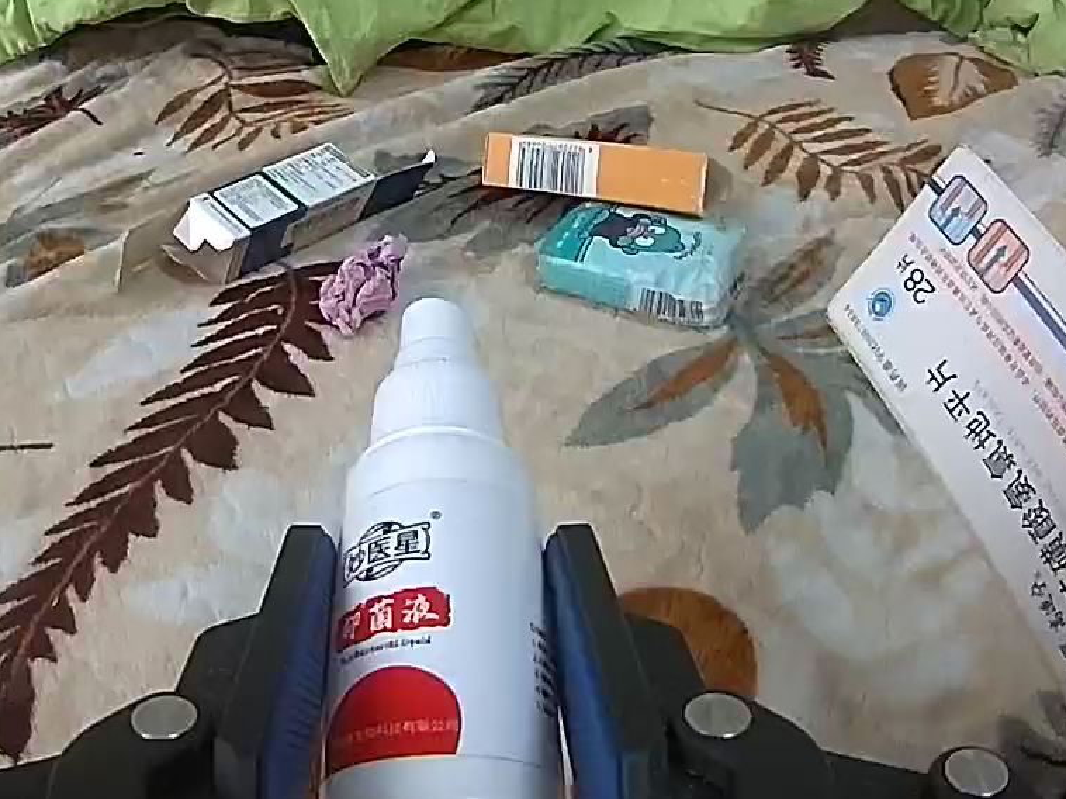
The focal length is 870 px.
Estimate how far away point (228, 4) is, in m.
0.523
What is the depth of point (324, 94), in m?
0.532
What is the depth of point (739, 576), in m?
0.218
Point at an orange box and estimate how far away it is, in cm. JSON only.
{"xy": [594, 172], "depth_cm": 35.3}
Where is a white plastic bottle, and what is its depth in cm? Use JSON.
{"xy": [439, 601], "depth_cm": 10.0}
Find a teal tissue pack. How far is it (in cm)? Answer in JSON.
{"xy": [636, 263], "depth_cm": 31.8}
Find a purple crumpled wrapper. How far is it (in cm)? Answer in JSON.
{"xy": [369, 284], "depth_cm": 31.7}
